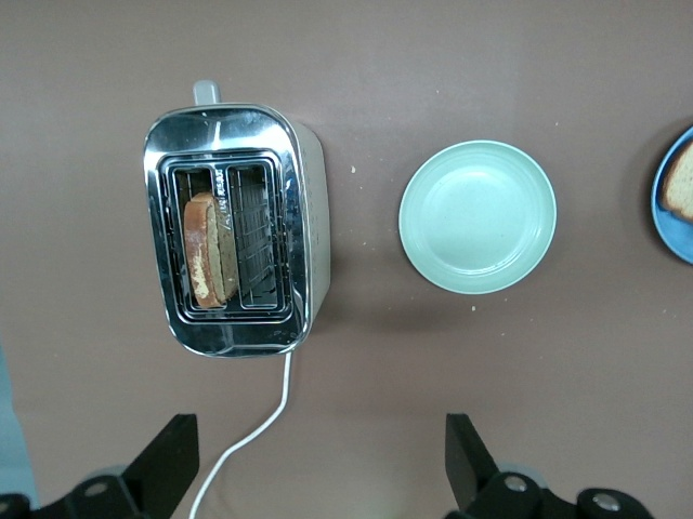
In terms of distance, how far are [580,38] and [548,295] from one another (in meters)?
0.327

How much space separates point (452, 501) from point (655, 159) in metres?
0.578

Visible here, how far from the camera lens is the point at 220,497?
70.0 centimetres

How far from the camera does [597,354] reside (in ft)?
1.944

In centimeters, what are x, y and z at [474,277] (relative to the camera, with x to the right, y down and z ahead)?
(16.9, 1.8, 56.8)

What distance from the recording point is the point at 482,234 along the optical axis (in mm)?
560

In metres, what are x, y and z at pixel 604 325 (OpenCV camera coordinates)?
(0.356, 0.087, 0.582)

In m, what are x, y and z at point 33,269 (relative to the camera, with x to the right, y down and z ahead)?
(-0.480, 0.008, 0.629)

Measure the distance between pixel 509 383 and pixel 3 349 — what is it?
2.592 ft

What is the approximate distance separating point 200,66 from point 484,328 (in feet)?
1.720

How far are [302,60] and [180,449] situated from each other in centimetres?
51.2

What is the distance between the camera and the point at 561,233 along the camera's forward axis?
22.00 inches

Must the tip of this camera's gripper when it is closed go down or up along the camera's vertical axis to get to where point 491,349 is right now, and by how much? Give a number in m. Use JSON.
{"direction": "down", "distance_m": 0.061}

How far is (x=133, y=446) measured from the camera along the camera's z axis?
68.9cm

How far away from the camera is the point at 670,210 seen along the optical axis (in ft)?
1.719

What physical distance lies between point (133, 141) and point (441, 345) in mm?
518

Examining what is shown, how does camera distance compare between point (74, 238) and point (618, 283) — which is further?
point (74, 238)

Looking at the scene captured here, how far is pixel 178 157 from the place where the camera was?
15.35 inches

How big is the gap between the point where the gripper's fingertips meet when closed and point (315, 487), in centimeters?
60.0

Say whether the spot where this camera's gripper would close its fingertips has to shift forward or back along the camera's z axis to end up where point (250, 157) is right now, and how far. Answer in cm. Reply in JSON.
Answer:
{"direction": "forward", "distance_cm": 22.0}

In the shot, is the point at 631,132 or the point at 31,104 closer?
the point at 631,132

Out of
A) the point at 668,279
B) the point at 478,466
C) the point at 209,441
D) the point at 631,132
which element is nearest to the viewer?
the point at 478,466

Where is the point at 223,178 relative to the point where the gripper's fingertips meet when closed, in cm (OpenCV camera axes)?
(-10.8, -14.2, 22.8)

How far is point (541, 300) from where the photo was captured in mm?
581

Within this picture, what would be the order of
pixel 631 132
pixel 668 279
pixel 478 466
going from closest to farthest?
pixel 478 466 < pixel 631 132 < pixel 668 279

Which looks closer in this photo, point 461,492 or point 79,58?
point 461,492

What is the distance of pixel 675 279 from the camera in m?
0.561
